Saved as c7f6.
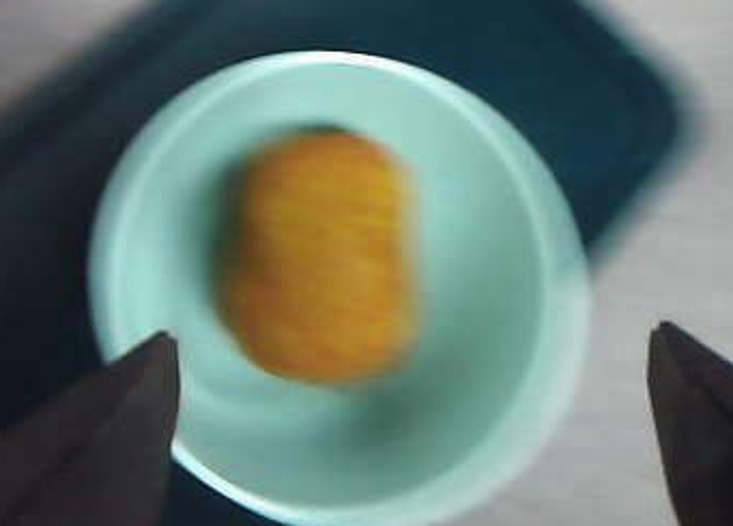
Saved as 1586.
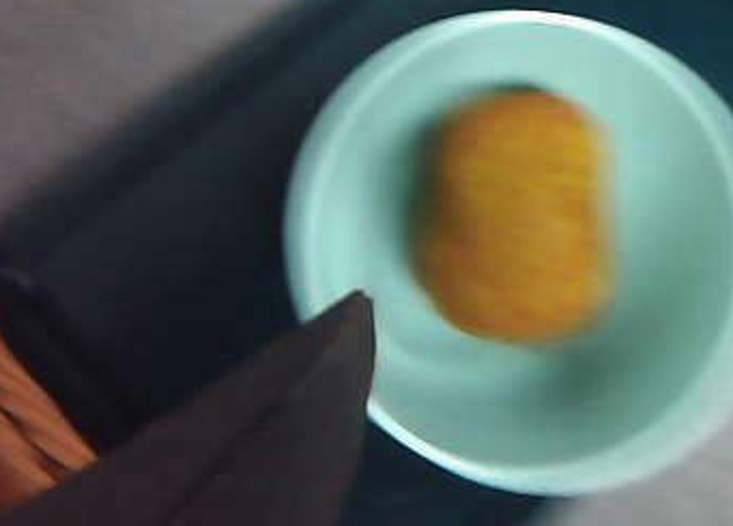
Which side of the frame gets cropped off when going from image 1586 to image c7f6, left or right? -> Left.
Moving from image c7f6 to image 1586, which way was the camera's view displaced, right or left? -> Left.
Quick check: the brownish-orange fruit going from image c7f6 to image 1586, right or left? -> Right.
